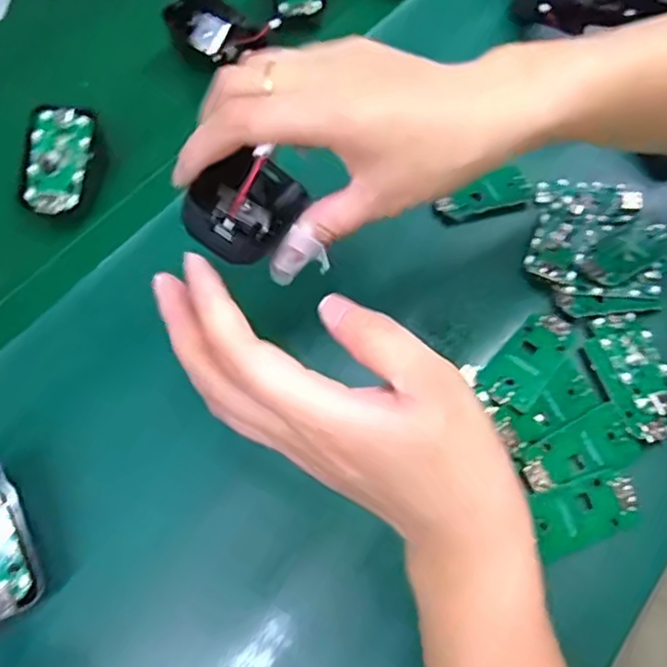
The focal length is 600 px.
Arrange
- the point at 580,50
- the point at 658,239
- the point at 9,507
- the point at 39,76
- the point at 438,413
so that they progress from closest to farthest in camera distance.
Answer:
the point at 438,413 < the point at 580,50 < the point at 9,507 < the point at 658,239 < the point at 39,76

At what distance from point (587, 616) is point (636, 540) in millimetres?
45

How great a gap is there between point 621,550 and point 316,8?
0.41 m

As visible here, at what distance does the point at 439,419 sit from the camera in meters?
0.20

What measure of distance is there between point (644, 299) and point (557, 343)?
6.2 cm

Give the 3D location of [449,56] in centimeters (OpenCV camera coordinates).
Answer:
(9.6, -22.9, 48.3)

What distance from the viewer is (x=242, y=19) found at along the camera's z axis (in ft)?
1.41

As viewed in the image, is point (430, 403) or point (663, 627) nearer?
point (430, 403)

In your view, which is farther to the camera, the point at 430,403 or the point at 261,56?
the point at 261,56

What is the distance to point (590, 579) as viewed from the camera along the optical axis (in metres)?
0.29

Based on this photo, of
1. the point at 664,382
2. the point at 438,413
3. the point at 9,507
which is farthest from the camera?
the point at 664,382

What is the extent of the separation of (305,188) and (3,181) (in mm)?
309

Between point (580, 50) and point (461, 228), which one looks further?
point (461, 228)

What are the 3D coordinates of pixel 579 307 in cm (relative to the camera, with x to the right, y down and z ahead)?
(14.3, -1.5, 34.0)

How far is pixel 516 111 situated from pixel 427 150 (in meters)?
0.04

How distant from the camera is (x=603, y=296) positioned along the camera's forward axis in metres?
0.34

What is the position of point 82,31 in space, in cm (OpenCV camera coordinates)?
(-19.9, -23.9, 47.1)

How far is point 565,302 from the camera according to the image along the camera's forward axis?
1.124 feet

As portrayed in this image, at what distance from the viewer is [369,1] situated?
1.549ft

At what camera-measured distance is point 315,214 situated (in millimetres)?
258

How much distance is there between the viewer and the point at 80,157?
1.236 ft

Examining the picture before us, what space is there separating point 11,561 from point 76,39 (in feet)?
1.27

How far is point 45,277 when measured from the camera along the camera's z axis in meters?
0.37
